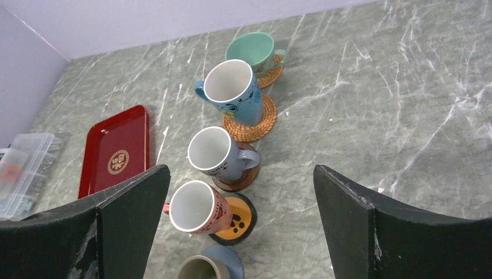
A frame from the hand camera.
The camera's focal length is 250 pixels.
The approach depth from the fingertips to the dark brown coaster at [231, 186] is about 12.8 cm.
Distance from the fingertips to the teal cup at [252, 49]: 39.3 cm.
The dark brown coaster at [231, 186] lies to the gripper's left.
